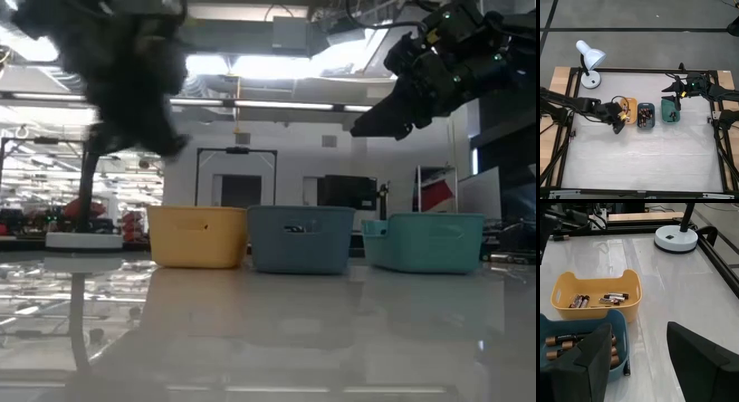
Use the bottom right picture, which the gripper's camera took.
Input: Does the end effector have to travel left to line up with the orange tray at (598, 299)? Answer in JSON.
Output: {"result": true}
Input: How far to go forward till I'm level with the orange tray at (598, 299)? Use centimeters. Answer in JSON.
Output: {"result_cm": 25.9}
